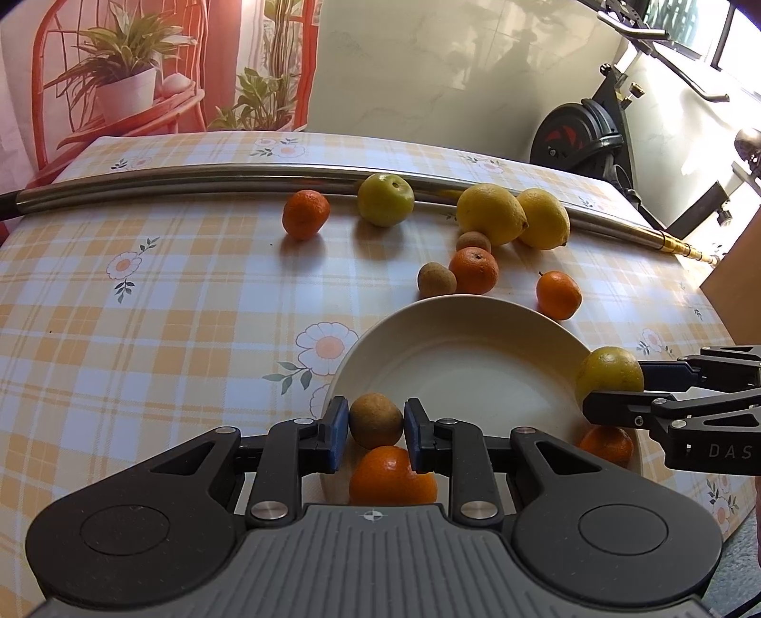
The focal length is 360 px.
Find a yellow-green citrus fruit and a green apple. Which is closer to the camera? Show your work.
Yellow-green citrus fruit: at (609, 373), depth ≈ 16.7 cm
Green apple: at (385, 199), depth ≈ 27.2 cm
Compare the depths: 16.7 < 27.2
Answer: yellow-green citrus fruit
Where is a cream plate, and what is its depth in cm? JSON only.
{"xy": [475, 361], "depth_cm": 22.2}
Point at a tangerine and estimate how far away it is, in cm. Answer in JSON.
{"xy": [392, 477], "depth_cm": 12.8}
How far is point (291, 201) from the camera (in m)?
0.25
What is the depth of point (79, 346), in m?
0.18
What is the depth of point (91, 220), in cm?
25.1
